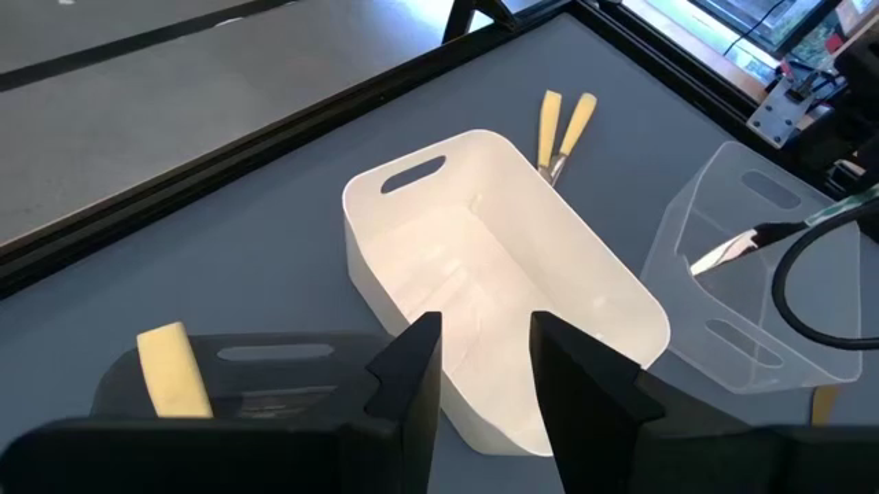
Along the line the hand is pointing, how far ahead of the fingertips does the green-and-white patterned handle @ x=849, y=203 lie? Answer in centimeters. 25.3 cm.
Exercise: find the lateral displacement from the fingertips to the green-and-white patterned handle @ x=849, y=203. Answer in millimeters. 318 mm to the right.
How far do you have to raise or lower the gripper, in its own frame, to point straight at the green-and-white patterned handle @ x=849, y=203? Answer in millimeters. 30 mm down.
